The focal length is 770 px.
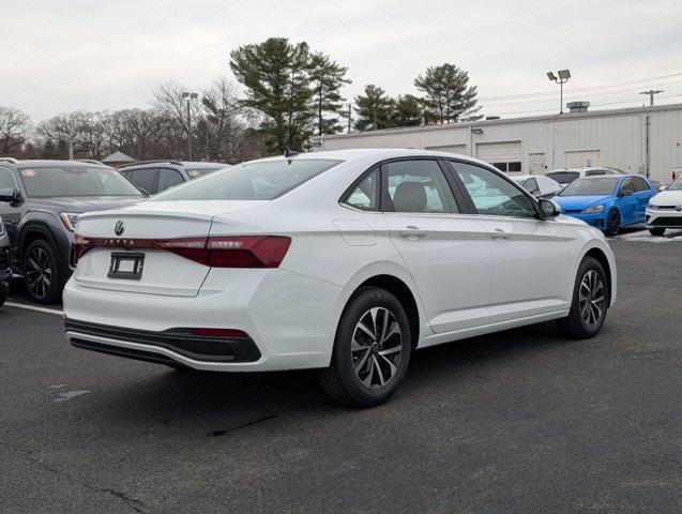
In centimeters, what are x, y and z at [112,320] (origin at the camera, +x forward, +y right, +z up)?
(440, -130, -36)

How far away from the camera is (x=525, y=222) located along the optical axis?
6043 mm

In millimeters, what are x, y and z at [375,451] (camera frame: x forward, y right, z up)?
(3959, 176, -997)

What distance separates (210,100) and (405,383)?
233ft

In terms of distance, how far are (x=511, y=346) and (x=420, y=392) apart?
5.63 feet

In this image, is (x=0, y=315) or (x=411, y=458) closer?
(x=411, y=458)

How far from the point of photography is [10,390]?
17.3 feet

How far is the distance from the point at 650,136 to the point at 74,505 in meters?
36.9

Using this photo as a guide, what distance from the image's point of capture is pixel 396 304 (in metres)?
4.75

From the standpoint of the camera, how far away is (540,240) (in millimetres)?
6113

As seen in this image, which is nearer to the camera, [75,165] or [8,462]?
[8,462]

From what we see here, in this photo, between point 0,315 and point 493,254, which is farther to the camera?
point 0,315

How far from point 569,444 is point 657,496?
0.68m

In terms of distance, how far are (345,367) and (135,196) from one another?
22.0 feet

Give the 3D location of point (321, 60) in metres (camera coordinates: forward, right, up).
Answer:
(70.25, -1.75, 17.88)

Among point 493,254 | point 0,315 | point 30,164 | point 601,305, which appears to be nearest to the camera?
point 493,254

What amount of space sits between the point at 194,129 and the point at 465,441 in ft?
244

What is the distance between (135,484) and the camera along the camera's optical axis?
11.7 ft

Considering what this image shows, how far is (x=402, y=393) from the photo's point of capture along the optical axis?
16.5 ft

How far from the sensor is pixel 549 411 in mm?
4570

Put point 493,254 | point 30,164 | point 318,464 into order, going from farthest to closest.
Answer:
1. point 30,164
2. point 493,254
3. point 318,464

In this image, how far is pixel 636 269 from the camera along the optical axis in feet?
38.6

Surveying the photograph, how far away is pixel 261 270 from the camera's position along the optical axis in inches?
160
